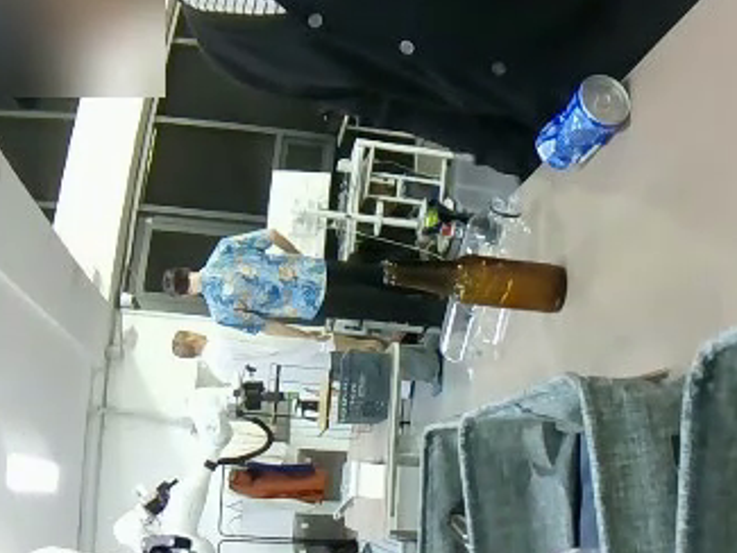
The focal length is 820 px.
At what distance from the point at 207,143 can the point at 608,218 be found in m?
5.335

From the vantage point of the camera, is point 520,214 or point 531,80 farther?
point 520,214

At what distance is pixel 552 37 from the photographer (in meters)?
0.854

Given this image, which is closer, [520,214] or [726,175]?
[726,175]

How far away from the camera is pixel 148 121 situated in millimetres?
5801

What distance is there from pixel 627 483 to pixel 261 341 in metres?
4.581

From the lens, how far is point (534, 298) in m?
0.852

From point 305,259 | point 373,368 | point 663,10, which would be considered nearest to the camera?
point 663,10

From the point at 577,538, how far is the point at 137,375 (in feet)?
17.505

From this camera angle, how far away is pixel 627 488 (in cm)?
47.3

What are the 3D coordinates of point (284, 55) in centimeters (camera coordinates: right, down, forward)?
(-10.3, -26.1, 94.2)

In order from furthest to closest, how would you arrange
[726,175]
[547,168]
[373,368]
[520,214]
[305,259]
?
[305,259] > [373,368] > [520,214] > [547,168] > [726,175]

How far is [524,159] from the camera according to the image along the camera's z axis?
1.025 m

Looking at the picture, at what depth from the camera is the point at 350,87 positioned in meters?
0.969

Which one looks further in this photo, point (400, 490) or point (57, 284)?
point (57, 284)

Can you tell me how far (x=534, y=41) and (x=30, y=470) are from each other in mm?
4323

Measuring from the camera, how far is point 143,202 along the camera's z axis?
579.6 centimetres

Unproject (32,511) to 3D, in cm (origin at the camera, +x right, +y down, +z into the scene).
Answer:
(-198.9, 128.8, 434.9)

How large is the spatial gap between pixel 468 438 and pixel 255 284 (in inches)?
158.34

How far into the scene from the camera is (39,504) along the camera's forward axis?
4.476 meters

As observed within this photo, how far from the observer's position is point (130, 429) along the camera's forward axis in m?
5.635

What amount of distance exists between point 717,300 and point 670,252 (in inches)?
3.50

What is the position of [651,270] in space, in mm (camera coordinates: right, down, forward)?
(234, -8, 649)
